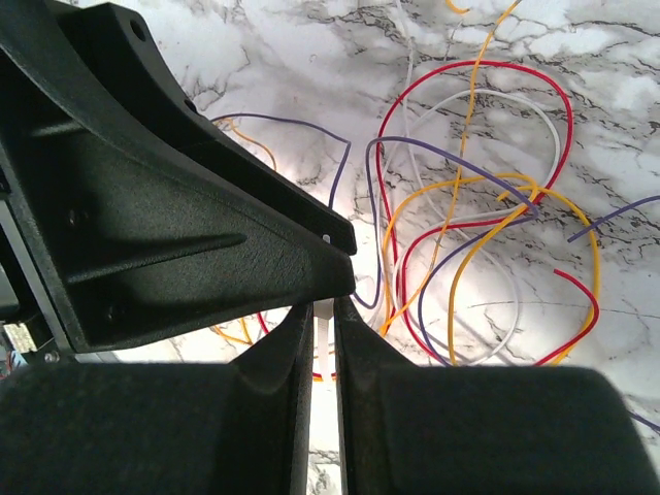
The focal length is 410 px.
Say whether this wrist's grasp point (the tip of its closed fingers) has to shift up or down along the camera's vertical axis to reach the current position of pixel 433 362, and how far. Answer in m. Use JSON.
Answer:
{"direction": "down", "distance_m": 0.044}

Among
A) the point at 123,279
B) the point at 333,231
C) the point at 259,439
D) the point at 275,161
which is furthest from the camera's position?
the point at 275,161

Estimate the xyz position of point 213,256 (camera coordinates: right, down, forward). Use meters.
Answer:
(-0.035, 0.002, 0.118)

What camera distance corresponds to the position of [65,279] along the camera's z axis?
4.25 inches

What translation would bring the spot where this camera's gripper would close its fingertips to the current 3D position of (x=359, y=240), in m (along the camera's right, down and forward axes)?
(0.022, -0.023, 0.092)

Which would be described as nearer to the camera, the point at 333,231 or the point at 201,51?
the point at 333,231

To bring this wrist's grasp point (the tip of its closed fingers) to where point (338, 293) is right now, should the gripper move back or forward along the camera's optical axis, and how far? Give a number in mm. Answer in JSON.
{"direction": "back", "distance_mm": 25}

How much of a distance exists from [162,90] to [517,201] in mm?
168

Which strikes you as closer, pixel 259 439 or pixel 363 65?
pixel 259 439

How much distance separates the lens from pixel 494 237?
208mm

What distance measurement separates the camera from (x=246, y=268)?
119 millimetres

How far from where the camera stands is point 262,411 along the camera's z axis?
0.044m

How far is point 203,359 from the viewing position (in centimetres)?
29.3

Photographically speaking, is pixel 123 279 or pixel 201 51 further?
pixel 201 51

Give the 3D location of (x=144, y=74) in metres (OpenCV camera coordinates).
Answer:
(-0.063, -0.059, 0.135)

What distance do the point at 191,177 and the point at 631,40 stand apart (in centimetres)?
20.6

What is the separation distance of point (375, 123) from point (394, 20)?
0.060 m

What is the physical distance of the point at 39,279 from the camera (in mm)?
106

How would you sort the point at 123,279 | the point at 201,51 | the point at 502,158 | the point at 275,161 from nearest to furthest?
1. the point at 123,279
2. the point at 502,158
3. the point at 275,161
4. the point at 201,51

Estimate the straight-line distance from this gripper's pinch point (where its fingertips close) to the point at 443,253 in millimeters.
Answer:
98

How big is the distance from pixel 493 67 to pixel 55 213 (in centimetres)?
20.7

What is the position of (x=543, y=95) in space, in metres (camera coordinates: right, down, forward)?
(0.105, -0.077, 0.199)

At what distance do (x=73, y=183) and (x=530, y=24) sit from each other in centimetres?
21.7

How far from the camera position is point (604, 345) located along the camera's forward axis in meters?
0.187

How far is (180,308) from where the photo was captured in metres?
0.123

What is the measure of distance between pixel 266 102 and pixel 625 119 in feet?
0.665

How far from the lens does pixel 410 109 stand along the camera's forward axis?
0.229 meters
